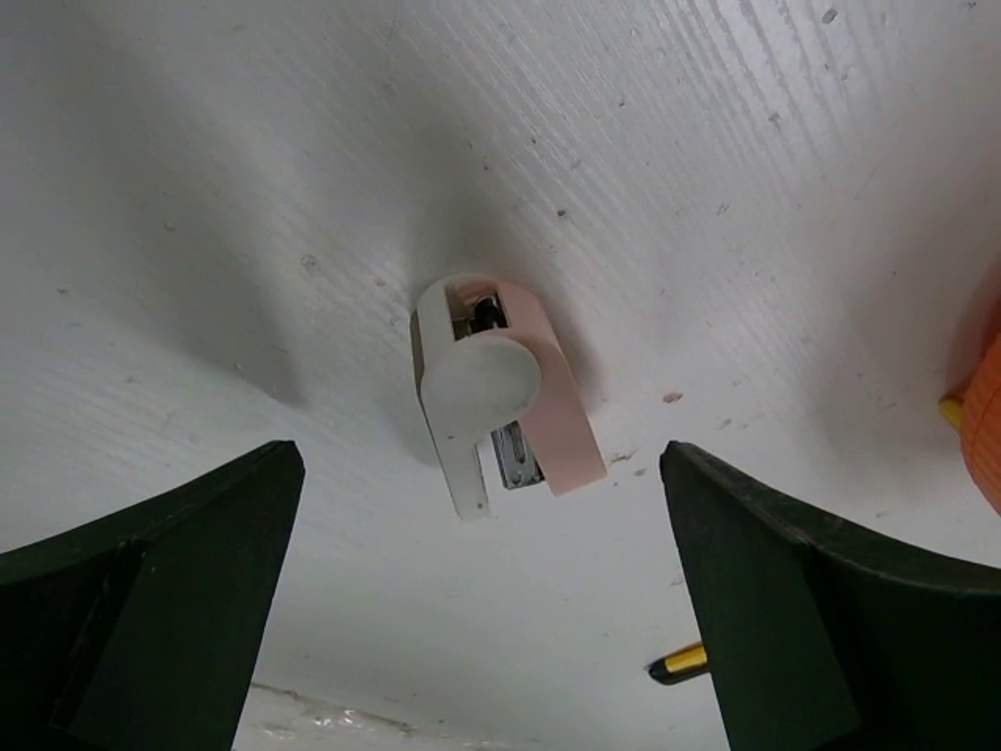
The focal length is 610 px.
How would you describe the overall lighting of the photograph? Dim, with soft shadows
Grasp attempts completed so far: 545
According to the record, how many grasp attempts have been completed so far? 545 grasp attempts
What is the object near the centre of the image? A small stapler
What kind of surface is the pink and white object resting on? The pink and white object is resting on a white, scuffed surface with a visible grain.
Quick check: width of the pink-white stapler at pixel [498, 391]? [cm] 3.4 cm
